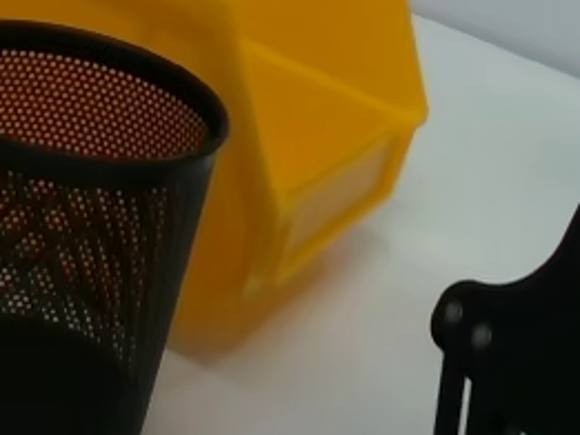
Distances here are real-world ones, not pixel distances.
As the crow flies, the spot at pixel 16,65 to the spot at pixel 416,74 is 7.5 in.
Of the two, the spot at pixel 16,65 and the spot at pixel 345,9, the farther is the spot at pixel 345,9.
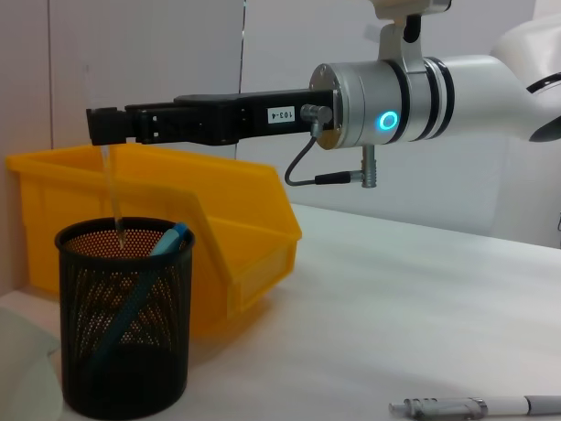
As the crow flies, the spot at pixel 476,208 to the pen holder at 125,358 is 24.5 in.
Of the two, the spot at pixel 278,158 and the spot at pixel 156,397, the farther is the spot at pixel 278,158.
